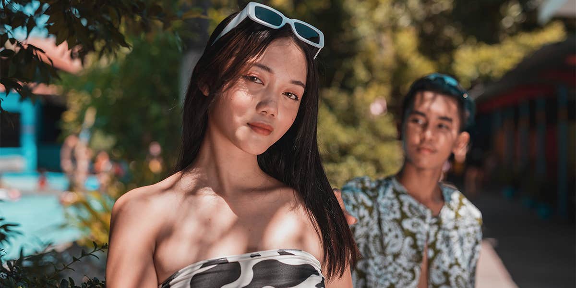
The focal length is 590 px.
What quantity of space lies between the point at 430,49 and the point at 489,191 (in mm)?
4759

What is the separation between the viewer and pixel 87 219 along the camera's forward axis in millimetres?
6738

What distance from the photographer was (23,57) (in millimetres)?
2000

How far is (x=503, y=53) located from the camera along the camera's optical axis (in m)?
15.9

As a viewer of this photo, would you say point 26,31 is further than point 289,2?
No

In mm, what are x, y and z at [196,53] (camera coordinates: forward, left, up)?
(5602, 871, 860)

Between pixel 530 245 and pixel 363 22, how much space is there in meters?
5.68

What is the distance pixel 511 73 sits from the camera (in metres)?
8.98

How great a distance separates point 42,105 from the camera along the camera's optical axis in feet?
74.9

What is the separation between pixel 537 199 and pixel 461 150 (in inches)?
424

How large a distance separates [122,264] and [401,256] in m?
1.32

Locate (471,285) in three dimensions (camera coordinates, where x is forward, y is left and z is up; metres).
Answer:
(2.39, -0.74, -0.57)

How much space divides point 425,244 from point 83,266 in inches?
181

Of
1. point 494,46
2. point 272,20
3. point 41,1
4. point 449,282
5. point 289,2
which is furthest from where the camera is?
point 494,46

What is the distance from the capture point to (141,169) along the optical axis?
7.43 meters

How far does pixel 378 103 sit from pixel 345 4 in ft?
11.9

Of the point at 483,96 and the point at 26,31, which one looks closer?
the point at 26,31

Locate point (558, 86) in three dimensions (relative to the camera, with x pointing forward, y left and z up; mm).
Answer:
(10930, -5001, 1056)

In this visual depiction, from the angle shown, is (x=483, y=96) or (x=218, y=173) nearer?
(x=218, y=173)

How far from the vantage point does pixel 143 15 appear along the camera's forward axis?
2.21 metres

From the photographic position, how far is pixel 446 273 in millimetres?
2346

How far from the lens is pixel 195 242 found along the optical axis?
4.63ft

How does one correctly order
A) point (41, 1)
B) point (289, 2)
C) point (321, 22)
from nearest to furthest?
1. point (41, 1)
2. point (289, 2)
3. point (321, 22)
